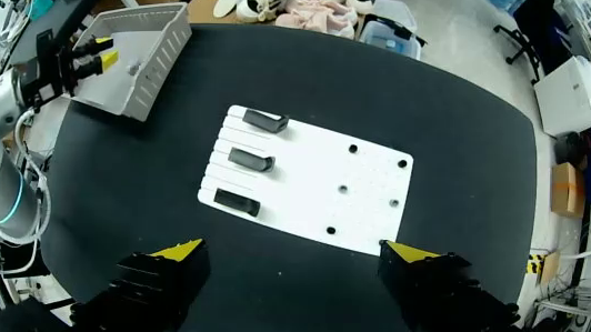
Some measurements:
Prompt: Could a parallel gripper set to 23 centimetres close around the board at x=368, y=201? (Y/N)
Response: Y

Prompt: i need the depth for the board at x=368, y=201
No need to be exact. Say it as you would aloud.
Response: Thirty-two centimetres

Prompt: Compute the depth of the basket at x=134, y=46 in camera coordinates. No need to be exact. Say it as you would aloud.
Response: Forty-two centimetres

